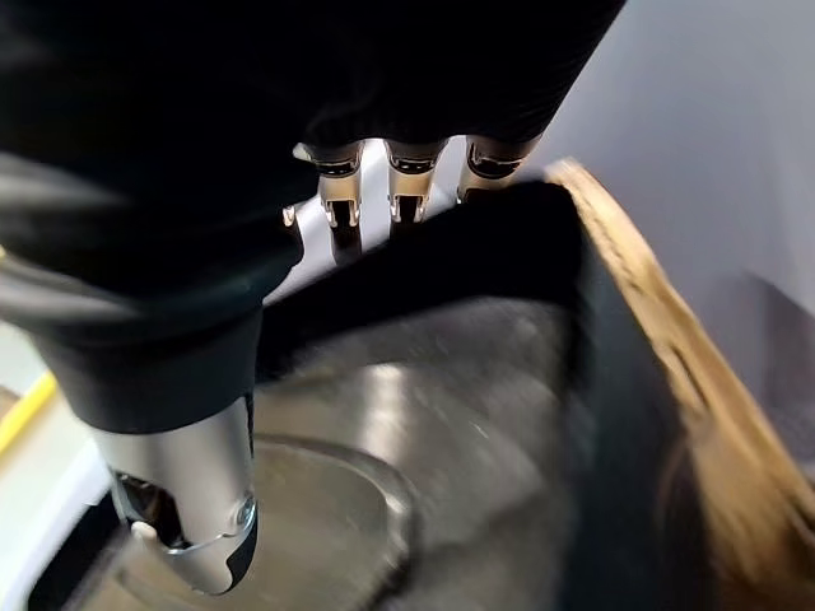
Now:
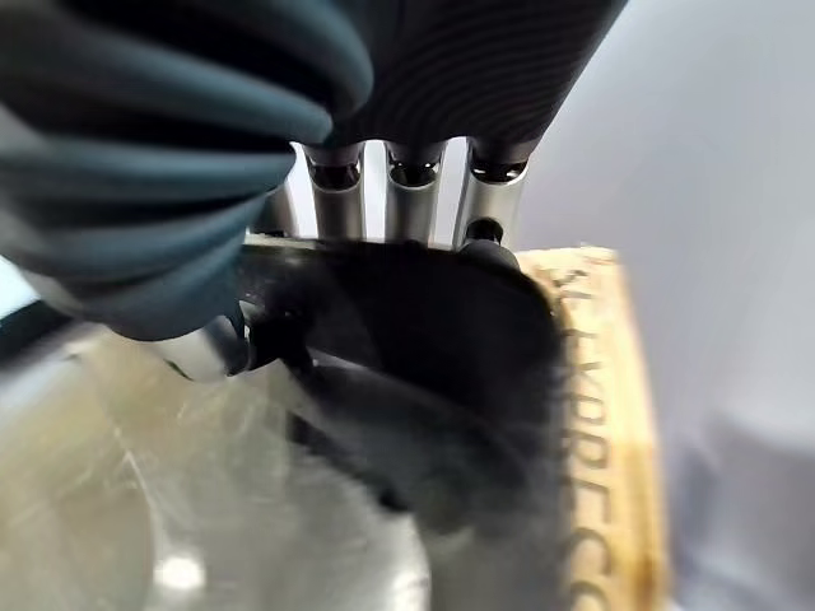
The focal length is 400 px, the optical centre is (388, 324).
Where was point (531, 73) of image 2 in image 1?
on the gripper
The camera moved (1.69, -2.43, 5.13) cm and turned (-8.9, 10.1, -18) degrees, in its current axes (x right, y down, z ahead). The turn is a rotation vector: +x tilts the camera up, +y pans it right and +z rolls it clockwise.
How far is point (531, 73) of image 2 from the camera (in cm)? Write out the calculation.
In image 1: it moves with the camera, so can't triangulate
Depth by eye: about 7.1 cm
